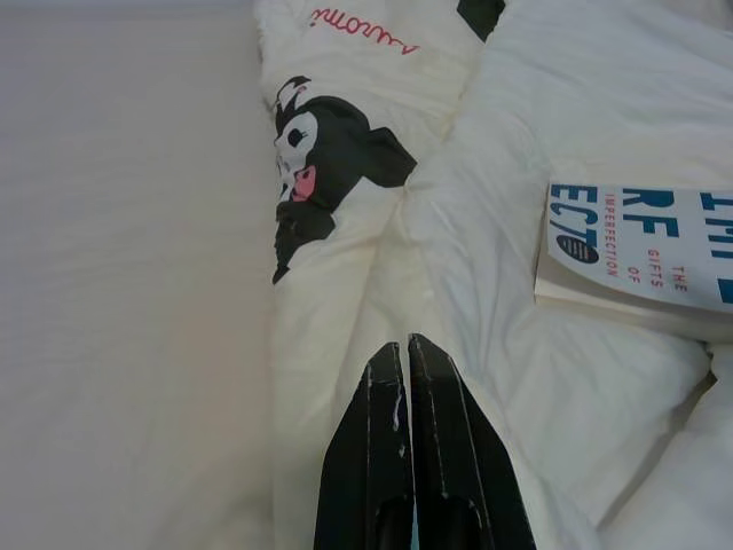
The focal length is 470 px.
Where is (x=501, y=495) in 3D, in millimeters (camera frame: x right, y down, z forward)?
(19, 31, 66)

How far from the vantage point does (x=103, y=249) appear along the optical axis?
0.42 m

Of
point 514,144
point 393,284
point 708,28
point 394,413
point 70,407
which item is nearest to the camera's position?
point 394,413

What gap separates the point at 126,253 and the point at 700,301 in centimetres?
45.2

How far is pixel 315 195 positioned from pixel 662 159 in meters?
0.31

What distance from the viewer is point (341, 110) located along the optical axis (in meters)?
0.41

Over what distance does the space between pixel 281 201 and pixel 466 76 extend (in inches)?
10.08

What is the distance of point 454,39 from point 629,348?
1.375 ft

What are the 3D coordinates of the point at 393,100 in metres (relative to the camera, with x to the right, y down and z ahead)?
(0.024, -0.167, 0.452)

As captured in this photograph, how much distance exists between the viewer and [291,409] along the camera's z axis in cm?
28.1

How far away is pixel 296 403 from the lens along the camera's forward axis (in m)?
0.28

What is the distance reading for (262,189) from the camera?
0.47m

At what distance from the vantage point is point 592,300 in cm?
33.0

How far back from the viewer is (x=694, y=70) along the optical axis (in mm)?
454

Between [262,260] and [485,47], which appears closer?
[262,260]

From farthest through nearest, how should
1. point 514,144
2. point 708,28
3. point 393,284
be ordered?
point 708,28, point 514,144, point 393,284

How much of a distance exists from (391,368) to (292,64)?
1.607 ft

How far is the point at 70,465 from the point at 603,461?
332mm

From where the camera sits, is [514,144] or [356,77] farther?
[356,77]

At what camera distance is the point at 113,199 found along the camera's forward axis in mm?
463

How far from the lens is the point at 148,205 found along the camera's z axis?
45.8 centimetres

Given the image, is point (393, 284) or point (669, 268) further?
point (669, 268)

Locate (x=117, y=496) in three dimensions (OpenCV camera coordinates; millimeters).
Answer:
(-158, 140, 294)
